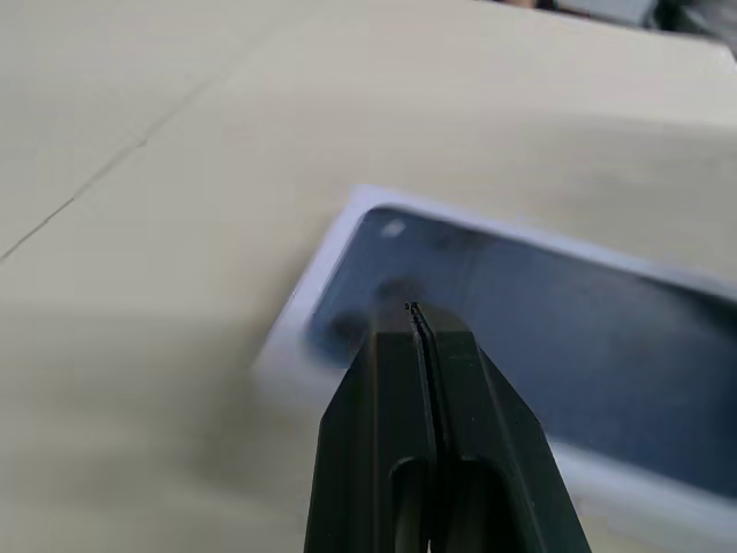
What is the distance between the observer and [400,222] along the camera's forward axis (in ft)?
0.53

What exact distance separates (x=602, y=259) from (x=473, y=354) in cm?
11.0

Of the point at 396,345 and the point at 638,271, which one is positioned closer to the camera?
the point at 396,345

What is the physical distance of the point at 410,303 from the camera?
0.449 feet

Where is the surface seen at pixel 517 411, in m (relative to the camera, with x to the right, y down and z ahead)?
(0.021, 0.019, 0.065)

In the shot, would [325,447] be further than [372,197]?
No

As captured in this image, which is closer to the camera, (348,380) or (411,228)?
(348,380)

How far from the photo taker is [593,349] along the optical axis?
129 mm

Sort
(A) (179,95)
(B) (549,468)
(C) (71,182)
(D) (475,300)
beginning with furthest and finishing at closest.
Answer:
1. (A) (179,95)
2. (C) (71,182)
3. (D) (475,300)
4. (B) (549,468)

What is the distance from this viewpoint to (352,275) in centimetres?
14.5

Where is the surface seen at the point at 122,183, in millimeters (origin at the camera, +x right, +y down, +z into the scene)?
(-112, -43, 204)

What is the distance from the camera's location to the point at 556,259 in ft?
0.51

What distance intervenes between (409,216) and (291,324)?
0.06 meters

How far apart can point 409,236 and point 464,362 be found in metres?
0.09

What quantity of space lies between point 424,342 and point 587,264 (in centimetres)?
10.5

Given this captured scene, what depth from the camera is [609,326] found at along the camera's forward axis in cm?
13.6

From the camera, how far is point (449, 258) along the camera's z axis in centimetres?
15.1

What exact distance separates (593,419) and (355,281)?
0.08 meters

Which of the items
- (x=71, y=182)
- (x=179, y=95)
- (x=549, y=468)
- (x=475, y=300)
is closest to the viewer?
(x=549, y=468)

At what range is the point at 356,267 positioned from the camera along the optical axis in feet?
0.48

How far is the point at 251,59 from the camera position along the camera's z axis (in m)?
0.28

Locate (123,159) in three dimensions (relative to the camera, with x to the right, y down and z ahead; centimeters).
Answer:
(-11.8, -5.7, 21.4)

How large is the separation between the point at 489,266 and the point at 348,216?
0.05 m
